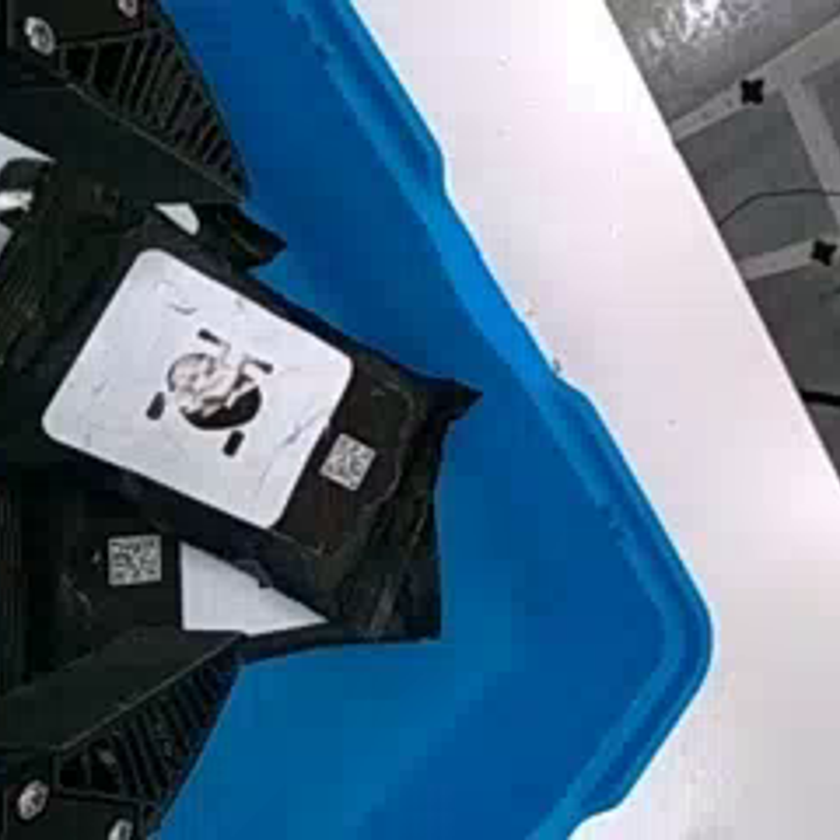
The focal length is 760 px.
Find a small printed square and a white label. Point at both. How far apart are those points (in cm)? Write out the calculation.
Small printed square: pixel (351, 456), depth: about 23.4 cm
White label: pixel (201, 390), depth: about 20.6 cm
Offset in the image plane: about 4.0 cm
Depth offset = 23.4 - 20.6 = 2.8 cm
Distance = sqrt(offset in the image plane^2 + depth offset^2) = sqrt(4.0^2 + 2.8^2) = 4.9 cm
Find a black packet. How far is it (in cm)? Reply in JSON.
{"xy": [96, 379], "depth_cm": 19.2}
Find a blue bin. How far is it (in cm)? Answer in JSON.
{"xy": [481, 733], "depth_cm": 28.9}
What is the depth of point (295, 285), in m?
0.272
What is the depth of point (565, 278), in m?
0.351
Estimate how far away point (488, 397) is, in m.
0.265
